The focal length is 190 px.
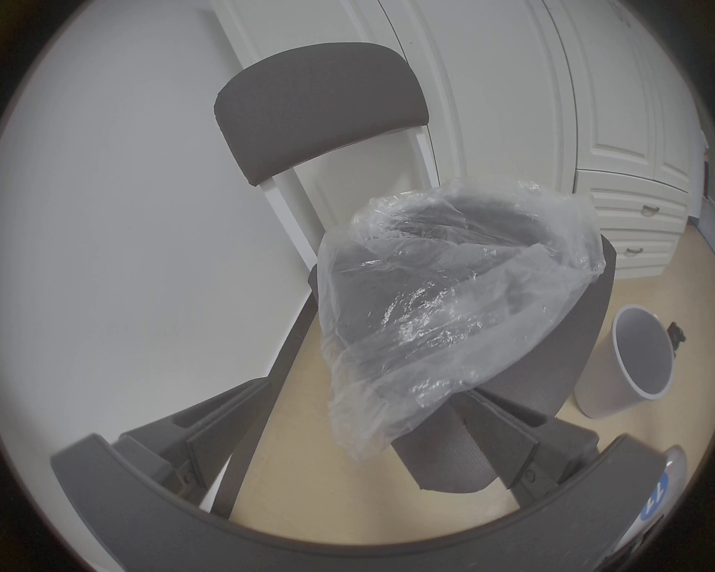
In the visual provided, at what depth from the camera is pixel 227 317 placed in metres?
0.526

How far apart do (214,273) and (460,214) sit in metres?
0.629

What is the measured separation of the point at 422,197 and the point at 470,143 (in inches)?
10.81

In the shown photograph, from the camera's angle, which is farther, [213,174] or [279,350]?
[279,350]

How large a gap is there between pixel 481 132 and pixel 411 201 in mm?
309

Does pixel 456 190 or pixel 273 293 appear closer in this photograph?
pixel 456 190

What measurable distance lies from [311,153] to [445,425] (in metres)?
0.376

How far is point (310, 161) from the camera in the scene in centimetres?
50.1

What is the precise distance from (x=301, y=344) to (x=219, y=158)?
793 millimetres

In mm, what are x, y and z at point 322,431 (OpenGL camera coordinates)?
(-108, -451, -510)

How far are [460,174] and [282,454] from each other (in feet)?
3.216

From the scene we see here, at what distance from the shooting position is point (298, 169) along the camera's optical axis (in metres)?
0.527

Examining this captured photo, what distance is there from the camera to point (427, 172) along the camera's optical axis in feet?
1.279

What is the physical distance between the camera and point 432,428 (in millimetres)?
105

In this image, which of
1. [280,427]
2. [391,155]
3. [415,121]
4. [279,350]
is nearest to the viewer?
[415,121]

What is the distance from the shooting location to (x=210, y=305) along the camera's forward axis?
47.8 centimetres

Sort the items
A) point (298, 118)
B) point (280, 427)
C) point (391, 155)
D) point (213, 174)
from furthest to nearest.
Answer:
point (280, 427)
point (213, 174)
point (391, 155)
point (298, 118)

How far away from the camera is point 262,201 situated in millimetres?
668

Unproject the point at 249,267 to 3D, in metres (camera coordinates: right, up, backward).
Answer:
(-0.374, 0.067, -0.618)

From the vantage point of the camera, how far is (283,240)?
773 mm

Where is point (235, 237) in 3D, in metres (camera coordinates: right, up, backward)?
(-0.406, 0.164, -0.572)

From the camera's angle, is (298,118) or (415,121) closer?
(298,118)

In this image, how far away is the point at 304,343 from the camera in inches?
32.12
